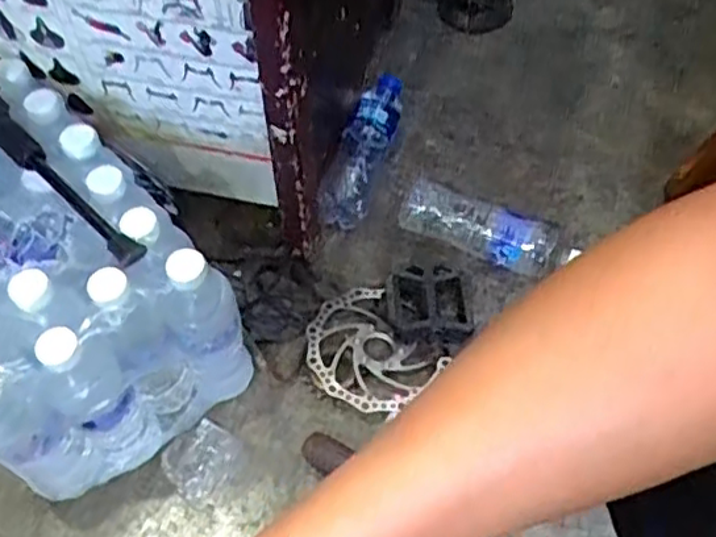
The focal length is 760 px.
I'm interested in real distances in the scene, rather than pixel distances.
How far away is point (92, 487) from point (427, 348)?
360mm

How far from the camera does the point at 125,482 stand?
29.73 inches

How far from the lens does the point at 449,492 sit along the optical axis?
0.874 feet

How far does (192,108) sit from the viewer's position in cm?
78.0

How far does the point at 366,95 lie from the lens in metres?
0.94

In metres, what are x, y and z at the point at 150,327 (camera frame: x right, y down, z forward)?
(-0.175, 0.049, 0.643)

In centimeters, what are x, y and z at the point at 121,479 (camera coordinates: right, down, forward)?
(-23.4, 21.0, 75.6)

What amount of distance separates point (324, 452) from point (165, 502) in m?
0.16

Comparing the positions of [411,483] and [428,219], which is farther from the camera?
[428,219]

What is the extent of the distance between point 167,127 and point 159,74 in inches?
3.18

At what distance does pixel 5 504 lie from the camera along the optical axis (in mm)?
744

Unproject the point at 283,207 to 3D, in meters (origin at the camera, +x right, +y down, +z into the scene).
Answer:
(-0.076, -0.063, 0.784)

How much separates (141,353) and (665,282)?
504mm

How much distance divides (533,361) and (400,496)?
67mm

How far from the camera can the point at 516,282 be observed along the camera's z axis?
863mm

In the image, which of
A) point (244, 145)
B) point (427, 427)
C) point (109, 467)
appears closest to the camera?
point (427, 427)

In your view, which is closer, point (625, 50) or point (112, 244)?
point (112, 244)

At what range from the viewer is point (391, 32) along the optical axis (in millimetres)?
1063

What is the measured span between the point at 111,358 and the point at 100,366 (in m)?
0.01

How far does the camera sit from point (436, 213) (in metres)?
0.88

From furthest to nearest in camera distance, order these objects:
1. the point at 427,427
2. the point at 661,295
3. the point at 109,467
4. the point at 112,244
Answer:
1. the point at 109,467
2. the point at 112,244
3. the point at 427,427
4. the point at 661,295

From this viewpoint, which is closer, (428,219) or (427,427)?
(427,427)

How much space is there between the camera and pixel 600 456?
26.1cm
